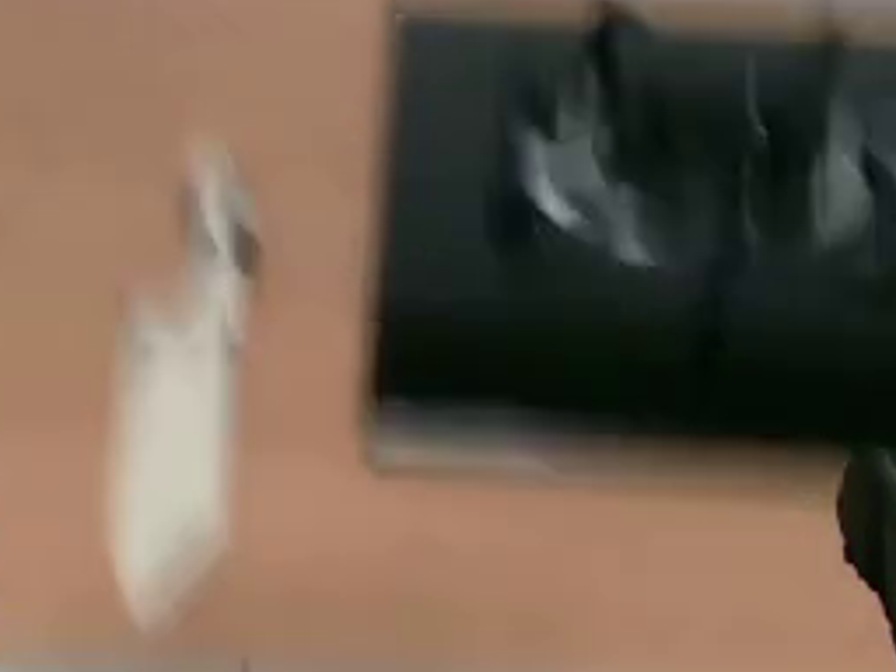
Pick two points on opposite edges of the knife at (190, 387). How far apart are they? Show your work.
Actual size ~ 5.1 cm
Edge pixels: (113, 379), (239, 393)
Size in pixels = sqrt((239 - 113)**2 + (393 - 379)**2) = 127 px
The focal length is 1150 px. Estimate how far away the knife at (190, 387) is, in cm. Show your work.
Depth = focal length * actual size / size in pixels = 1150 * 5.1 / 127 = 46.2 cm
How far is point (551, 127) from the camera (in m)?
0.590
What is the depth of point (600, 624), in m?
0.389
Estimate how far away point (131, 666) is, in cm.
36.8
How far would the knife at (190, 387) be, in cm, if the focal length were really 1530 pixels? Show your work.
Depth = focal length * actual size / size in pixels = 1530 * 5.1 / 127 = 61.4 cm
